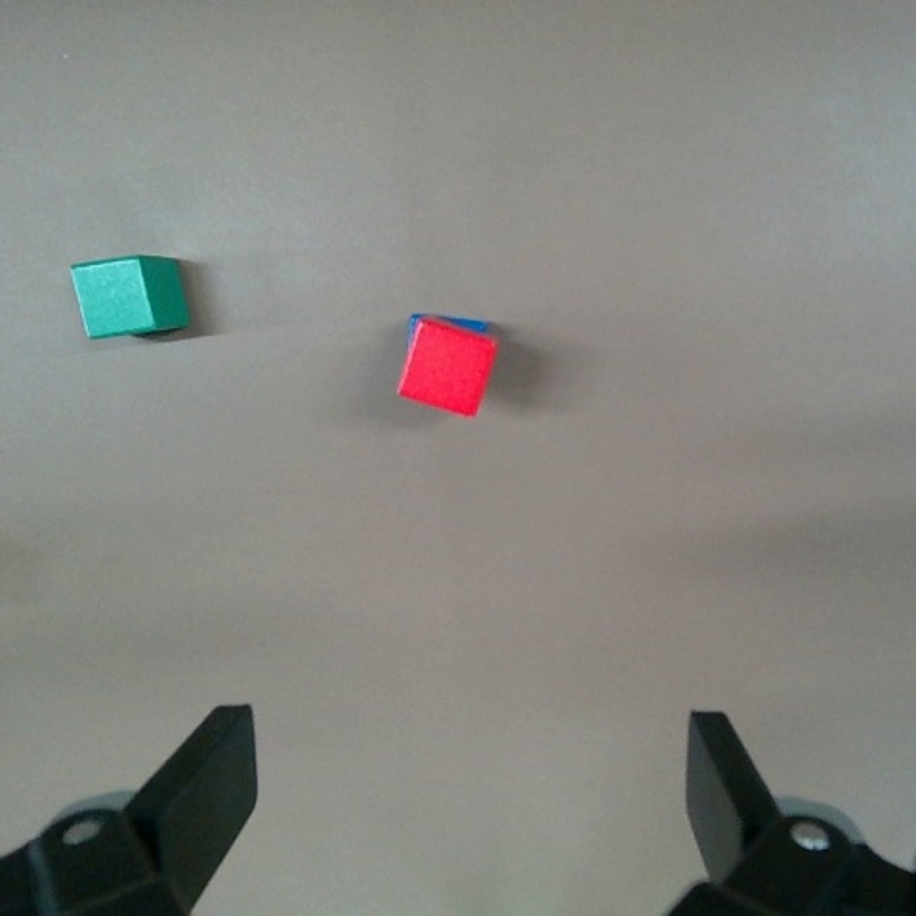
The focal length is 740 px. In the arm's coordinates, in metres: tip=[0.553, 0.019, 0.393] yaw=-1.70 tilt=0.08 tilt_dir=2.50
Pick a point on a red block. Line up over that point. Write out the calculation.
Red block: at (449, 369)
Where the gripper would land: (528, 443)
Offset right in the image ≈ -0.044 m
Offset up in the image ≈ 0.062 m
Image right, in the arm's axes = (cos(yaw), sin(yaw)) = (cos(-1.70), sin(-1.70)) = (-0.129, -0.992)
Image up, in the arm's axes = (-sin(yaw), cos(yaw)) = (0.992, -0.129)
Move = offset right * image right + offset up * image up = -0.044 * (-0.129, -0.992) + 0.062 * (0.992, -0.129) = (0.067, 0.036) m
Target = tip + move = (0.553, 0.019) + (0.067, 0.036) = (0.620, 0.055) m
Distance to move = sqrt(0.067^2 + 0.036^2) = 0.076 m
Lined up before moving (within 0.02 m)? 0.076 >= 0.02, so no
